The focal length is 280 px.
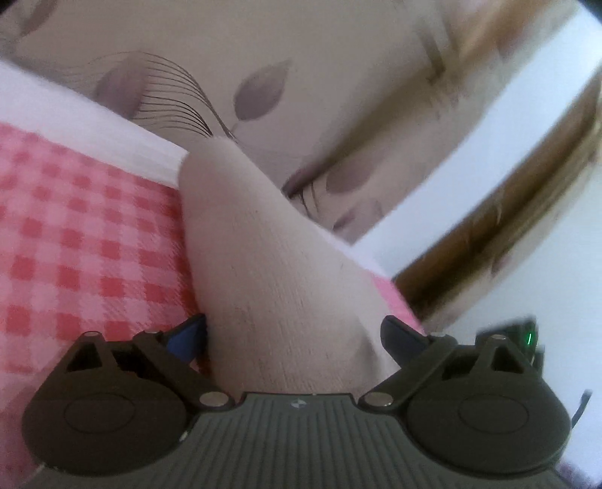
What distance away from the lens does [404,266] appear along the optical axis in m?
0.873

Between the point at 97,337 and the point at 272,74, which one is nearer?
the point at 97,337

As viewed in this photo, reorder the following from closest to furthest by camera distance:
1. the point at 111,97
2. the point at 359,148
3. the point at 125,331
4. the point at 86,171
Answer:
the point at 125,331 < the point at 86,171 < the point at 111,97 < the point at 359,148

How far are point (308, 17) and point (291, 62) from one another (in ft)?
0.189

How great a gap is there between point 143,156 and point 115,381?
215 mm

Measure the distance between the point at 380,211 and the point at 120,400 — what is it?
0.558 m

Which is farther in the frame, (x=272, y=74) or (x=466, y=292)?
(x=466, y=292)

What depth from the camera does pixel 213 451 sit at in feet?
0.135

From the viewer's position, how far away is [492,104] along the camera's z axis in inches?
16.07

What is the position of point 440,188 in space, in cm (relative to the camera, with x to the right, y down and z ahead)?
(32.9, -12.5, 59.5)

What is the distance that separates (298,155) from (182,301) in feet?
0.895

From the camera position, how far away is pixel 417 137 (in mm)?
377

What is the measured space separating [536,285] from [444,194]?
1169 mm

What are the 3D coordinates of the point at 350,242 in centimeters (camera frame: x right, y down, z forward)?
(10.7, 0.2, 60.0)

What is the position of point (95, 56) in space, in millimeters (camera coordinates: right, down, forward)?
(-181, -164, 158)

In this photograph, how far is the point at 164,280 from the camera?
0.512ft

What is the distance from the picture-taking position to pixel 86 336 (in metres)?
0.074

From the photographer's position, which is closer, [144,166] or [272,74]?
[144,166]

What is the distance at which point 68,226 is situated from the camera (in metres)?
0.115

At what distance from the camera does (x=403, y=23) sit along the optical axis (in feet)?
0.866

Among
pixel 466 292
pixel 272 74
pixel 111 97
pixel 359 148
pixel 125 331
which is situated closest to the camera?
pixel 125 331

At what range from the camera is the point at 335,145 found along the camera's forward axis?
388 mm

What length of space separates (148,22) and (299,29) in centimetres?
15.6
